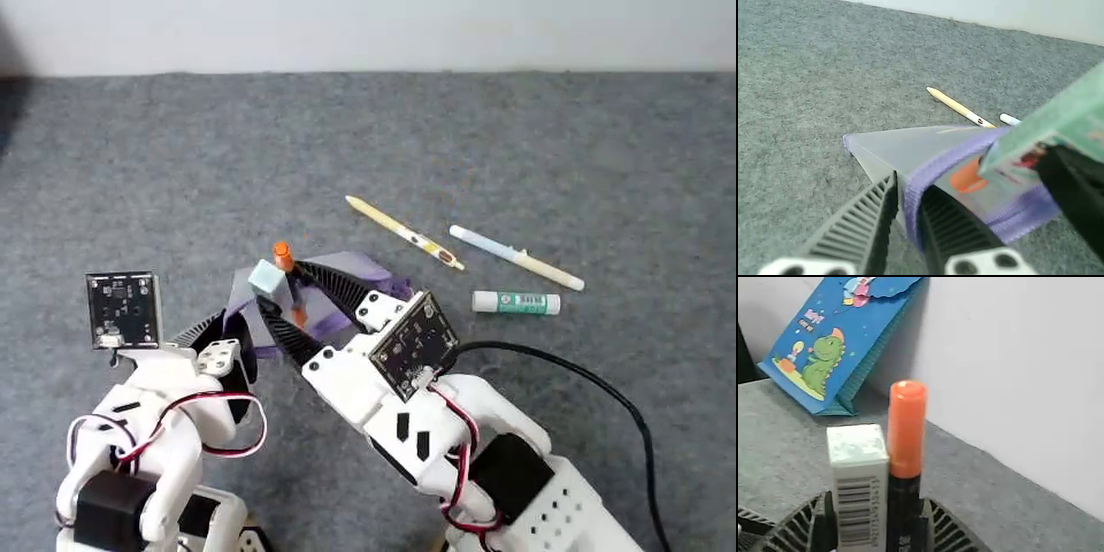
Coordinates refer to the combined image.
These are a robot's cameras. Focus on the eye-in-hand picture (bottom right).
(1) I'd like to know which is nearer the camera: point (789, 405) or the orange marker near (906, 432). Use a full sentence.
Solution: Of point (789, 405) and the orange marker near (906, 432), nearest the camera position is the orange marker near (906, 432).
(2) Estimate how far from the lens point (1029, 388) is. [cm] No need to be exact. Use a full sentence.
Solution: The distance from the camera to point (1029, 388) is 52 cm.
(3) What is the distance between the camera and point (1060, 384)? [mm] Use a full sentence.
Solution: Looking through the camera, point (1060, 384) is about 490 mm away.
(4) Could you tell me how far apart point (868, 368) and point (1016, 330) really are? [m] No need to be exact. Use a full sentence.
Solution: As the crow flies, point (868, 368) to point (1016, 330) is 0.22 m.
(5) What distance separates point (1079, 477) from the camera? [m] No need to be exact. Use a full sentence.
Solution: The estimated depth of point (1079, 477) from the camera is 0.50 m.
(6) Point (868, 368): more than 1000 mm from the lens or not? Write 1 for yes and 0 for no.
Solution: 0
